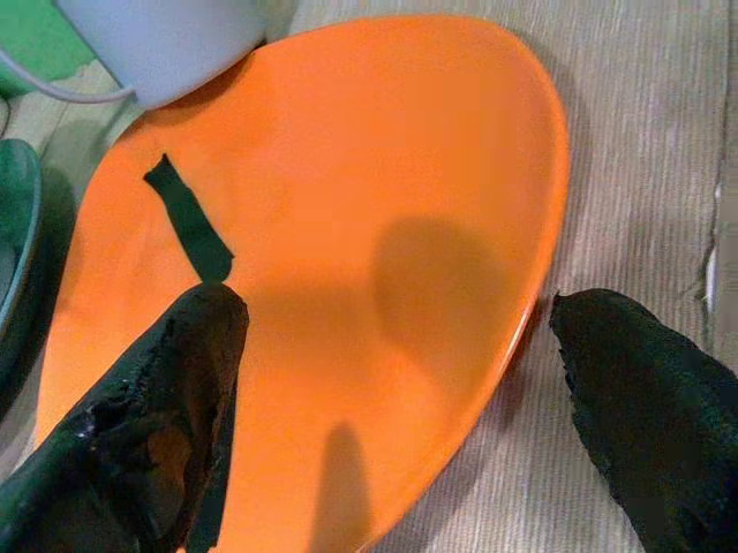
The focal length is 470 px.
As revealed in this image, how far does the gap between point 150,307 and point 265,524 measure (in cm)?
11.4

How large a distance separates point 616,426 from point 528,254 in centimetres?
4.6

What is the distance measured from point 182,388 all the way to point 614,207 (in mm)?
113

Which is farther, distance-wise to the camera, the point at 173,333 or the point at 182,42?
the point at 182,42

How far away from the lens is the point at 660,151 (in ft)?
0.407

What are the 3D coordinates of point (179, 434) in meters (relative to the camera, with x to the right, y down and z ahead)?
(-0.027, 0.023, 0.065)

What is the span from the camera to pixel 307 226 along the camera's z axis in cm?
17.1

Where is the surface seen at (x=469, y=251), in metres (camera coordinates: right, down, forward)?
(0.028, -0.005, 0.128)

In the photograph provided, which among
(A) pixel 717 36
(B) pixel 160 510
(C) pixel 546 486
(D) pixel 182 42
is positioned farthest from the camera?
(D) pixel 182 42

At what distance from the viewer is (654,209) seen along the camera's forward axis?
0.119 metres

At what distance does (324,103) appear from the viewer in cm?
18.9

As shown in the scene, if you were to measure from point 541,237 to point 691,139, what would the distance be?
0.172 ft

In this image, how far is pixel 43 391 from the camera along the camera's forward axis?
0.207 metres

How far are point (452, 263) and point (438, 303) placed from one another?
0.012 metres

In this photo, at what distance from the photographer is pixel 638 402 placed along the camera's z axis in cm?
7.2

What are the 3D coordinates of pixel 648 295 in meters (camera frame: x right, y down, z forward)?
(0.068, 0.006, 0.112)

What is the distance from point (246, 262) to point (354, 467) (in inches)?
3.66

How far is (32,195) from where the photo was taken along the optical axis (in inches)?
9.88

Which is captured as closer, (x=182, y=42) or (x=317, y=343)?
(x=317, y=343)

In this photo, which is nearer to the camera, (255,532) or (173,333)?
(173,333)

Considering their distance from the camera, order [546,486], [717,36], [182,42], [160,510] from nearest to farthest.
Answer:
[160,510] → [546,486] → [717,36] → [182,42]

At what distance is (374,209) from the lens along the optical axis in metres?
0.156

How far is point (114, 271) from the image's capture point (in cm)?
22.3
